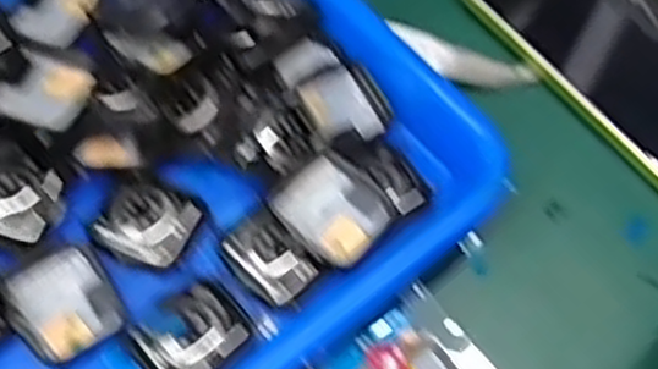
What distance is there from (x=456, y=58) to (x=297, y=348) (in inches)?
5.93

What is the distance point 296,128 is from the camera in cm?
37.3

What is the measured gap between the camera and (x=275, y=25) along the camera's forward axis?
15.23 inches

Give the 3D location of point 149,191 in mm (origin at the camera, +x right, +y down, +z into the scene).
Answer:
(-71, 2, 364)

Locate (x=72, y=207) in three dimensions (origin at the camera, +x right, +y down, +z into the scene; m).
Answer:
(-0.102, 0.009, 0.364)

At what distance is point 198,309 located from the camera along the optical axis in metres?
0.346

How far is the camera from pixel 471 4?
17.04 inches

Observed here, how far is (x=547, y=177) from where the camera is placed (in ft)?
1.320

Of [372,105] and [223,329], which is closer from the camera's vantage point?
[223,329]

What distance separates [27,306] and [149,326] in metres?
0.047

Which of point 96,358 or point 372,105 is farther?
point 372,105

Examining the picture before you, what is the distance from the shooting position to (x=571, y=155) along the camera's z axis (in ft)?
1.331

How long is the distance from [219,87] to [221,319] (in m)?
0.097

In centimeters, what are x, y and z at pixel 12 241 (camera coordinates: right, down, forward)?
(-12.2, 2.2, 35.4)

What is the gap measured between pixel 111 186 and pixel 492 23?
190 mm

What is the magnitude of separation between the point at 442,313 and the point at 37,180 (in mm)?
169

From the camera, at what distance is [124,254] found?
360mm

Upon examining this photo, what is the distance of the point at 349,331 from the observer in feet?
1.186

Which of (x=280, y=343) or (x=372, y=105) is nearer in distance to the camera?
(x=280, y=343)

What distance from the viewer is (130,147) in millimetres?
371
